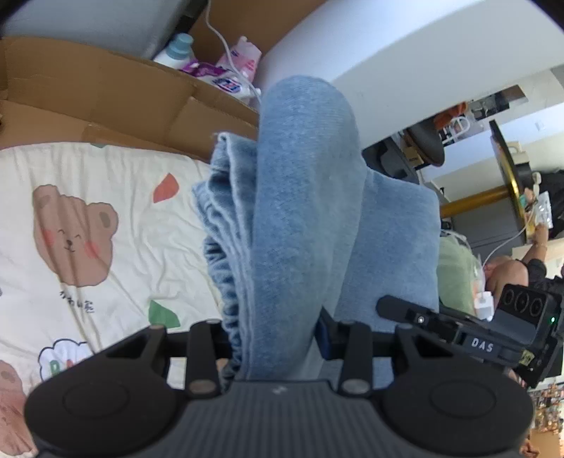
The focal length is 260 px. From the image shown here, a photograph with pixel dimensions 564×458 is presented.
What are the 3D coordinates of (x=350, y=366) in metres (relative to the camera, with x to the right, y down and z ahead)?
(0.020, 0.034, 0.066)

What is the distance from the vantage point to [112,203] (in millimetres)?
440

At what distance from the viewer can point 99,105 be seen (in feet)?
1.30

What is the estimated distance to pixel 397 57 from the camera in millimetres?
312

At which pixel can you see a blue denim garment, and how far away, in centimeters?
(299, 197), 8.6 centimeters

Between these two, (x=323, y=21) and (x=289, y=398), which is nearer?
(x=289, y=398)

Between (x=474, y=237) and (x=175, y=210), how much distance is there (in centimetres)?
229.3

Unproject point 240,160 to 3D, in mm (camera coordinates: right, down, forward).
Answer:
(-17, -35, 105)

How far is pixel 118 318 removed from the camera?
404mm

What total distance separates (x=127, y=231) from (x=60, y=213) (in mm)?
149

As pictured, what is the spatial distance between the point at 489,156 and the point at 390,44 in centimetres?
175.2

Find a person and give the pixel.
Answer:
[510, 268]

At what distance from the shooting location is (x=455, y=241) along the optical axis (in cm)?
50.9

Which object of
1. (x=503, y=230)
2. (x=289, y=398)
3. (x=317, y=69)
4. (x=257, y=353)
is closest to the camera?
(x=289, y=398)

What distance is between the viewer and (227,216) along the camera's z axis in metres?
0.10

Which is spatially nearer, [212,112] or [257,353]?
[257,353]

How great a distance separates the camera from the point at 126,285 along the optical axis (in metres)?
0.43

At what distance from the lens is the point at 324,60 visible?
414 millimetres

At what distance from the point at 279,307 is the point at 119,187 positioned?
1.681ft
